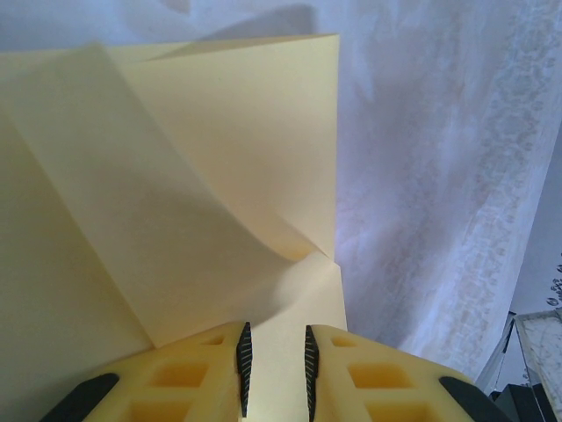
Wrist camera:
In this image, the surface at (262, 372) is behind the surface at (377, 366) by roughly 1.4 inches.
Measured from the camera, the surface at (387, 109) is 4.8 inches away.
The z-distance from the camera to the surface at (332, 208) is 4.4 inches.
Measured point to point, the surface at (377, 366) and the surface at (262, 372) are 1.8 inches apart.
